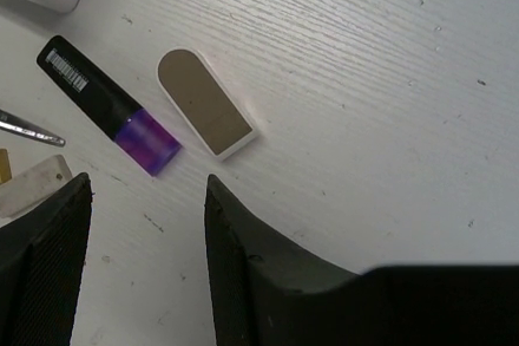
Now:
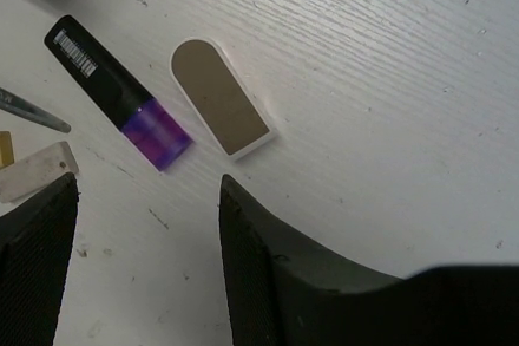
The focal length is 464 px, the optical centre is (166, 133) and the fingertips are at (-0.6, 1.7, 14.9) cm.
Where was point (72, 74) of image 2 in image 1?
[64, 91]
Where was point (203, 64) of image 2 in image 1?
[187, 72]
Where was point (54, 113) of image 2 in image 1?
[49, 129]
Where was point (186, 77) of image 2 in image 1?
[173, 85]
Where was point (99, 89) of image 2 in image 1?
[91, 102]
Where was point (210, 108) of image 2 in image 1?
[196, 112]
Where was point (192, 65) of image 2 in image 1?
[177, 73]
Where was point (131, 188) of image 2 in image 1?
[125, 195]
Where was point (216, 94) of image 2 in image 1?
[201, 98]
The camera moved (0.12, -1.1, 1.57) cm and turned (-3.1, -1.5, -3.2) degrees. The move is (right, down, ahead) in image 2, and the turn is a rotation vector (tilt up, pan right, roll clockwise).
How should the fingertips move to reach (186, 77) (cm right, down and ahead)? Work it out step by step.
Same point in image 1: (173, 85)
Lens distortion: small
With the camera's turn undone = (173, 85) rotated by (3.1, 1.5, 3.2) degrees = (189, 60)
Shift in y = 60 − 77 = -17 px
Pixels from centre = 60 − 133 = -73 px
Depth = (focal length × move down − pixels from centre × move ahead) / shift = (464 × (-1.1) − (-73) × 1.57) / (-17) = (-510.4 − (-114.61)) / (-17) = -395.79 / (-17) = 23.3 cm
Right of the camera = (x − centre x) × depth / focal length = (186 − 166) × 23.3 / 464 = 1.0 cm
Down from the camera = (y − centre y) × depth / focal length = (77 − 133) × 23.3 / 464 = -2.8 cm
Offset = (right, down, depth) − fingertips = (1.0, -2.8, 23.3) − (-0.6, 1.7, 14.9) = (1.6, -4.5, 8.4) cm
Between the fingers? no
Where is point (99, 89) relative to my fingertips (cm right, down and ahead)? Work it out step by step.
Same point in image 1: (91, 102)
Lens distortion: small
With the camera's turn undone = (91, 102) rotated by (3.1, 1.5, 3.2) degrees = (106, 73)
Shift in y = 73 − 89 = -16 px
Pixels from centre = 73 − 133 = -60 px
Depth = (focal length × move down − pixels from centre × move ahead) / shift = (464 × (-1.1) − (-60) × 1.57) / (-16) = (-510.4 − (-94.2)) / (-16) = -416.2 / (-16) = 26.0 cm
Right of the camera = (x − centre x) × depth / focal length = (99 − 166) × 26.0 / 464 = -3.8 cm
Down from the camera = (y − centre y) × depth / focal length = (89 − 133) × 26.0 / 464 = -2.5 cm
Offset = (right, down, depth) − fingertips = (-3.8, -2.5, 26.0) − (-0.6, 1.7, 14.9) = (-3.2, -4.2, 11.1) cm
Between the fingers? no
